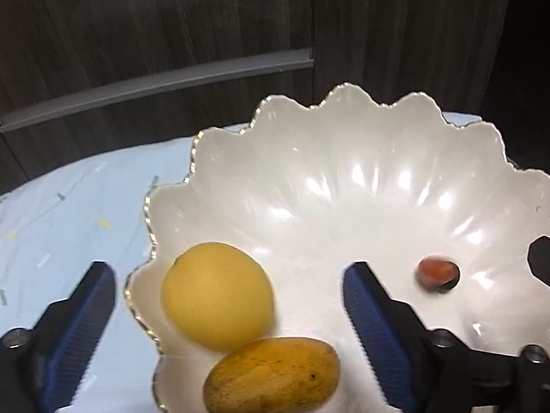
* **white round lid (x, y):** No white round lid visible.
* **white scalloped bowl position in the image:** (355, 149)
* **pale blue cloth in frame:** Y.
